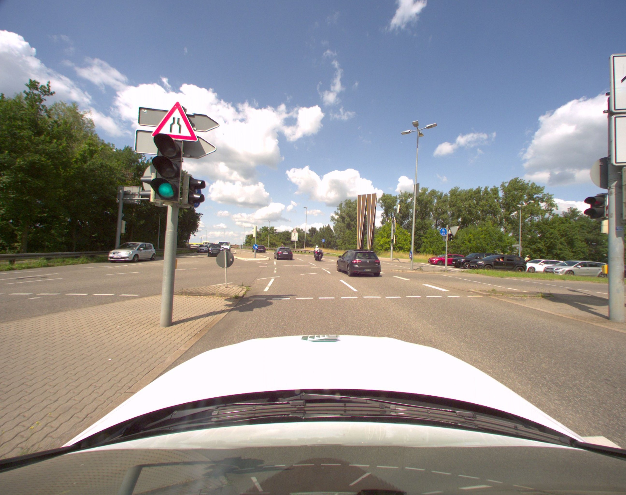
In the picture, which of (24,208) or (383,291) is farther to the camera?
(24,208)

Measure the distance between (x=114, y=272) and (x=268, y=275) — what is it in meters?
7.73

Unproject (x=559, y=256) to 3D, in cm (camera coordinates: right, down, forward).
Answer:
(5526, 241, 5350)

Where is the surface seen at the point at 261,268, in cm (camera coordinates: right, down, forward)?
(-381, 155, 1613)

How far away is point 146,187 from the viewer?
4.85m

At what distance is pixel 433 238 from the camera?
6897 centimetres

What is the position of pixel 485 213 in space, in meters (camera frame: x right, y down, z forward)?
(54.48, -10.28, 75.75)

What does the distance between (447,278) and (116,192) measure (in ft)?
85.6

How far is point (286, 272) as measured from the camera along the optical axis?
1456 cm

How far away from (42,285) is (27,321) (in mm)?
5587

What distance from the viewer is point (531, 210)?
2640 inches

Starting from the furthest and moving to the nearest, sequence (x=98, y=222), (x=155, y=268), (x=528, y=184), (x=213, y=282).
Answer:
1. (x=528, y=184)
2. (x=98, y=222)
3. (x=155, y=268)
4. (x=213, y=282)

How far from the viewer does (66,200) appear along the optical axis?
19044 millimetres

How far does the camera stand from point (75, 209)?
19.3m

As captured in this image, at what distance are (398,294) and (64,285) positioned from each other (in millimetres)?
11370

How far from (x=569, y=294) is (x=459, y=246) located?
236 ft

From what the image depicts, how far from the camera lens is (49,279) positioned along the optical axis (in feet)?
30.6

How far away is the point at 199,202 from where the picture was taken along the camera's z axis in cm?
460

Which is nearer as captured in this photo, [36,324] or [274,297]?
[36,324]

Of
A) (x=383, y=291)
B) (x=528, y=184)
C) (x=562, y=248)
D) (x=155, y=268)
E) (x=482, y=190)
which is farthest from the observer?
(x=482, y=190)

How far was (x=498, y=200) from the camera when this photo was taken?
261 feet

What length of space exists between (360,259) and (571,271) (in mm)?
20429

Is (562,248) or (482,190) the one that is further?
(482,190)
